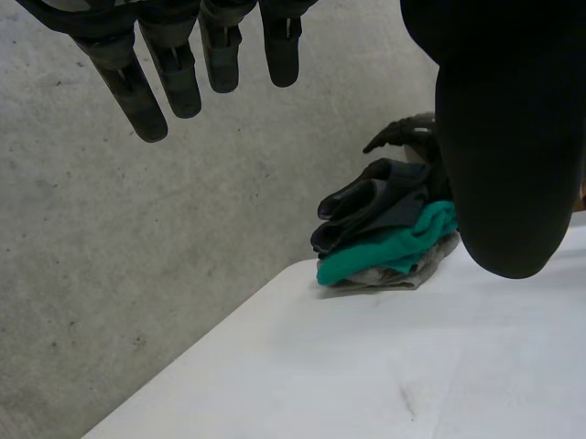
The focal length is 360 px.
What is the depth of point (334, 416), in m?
0.372
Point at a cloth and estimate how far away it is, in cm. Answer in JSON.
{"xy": [387, 197], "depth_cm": 55.1}
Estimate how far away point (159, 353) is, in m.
0.692
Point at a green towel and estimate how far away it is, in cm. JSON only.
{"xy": [396, 249], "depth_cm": 54.3}
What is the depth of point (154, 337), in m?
0.691
